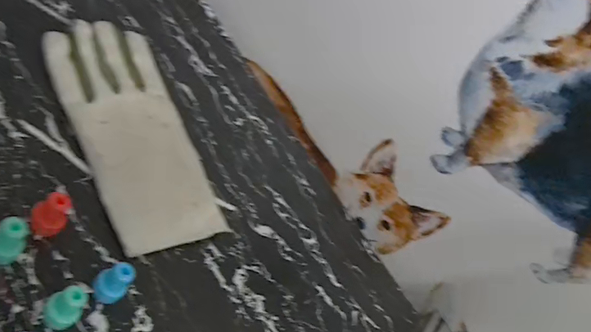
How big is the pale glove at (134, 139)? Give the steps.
True span ~ 24.6 cm
Endpoints: (85, 22), (179, 246)
Span in the image = sqrt((179 - 85)**2 + (246 - 22)**2) = 243 px
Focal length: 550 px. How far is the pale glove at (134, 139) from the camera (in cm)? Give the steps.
Depth = focal length * true span / span in the image = 550 * 24.6 / 243 = 55.7 cm
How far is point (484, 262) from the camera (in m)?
0.757
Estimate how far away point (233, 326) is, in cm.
55.5
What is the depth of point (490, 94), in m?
0.676
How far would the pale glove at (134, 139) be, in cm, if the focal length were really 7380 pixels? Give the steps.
Depth = focal length * true span / span in the image = 7380 * 24.6 / 243 = 747.1 cm
